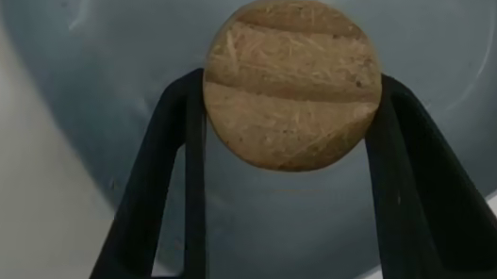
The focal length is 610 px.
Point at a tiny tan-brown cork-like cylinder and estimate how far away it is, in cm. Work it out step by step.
Pixel: (291, 89)
Endpoints: (205, 72), (380, 97)
Span in the image = sqrt((380 - 205)^2 + (97 - 72)^2) = 177 px
Physical span ≈ 3.4 cm
Distance from the camera = focal length * physical span / span in the image = 610 * 3.4 / 177 = 11.7 cm
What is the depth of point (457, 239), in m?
0.086
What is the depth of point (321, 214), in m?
0.179
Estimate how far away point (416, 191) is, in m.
0.090
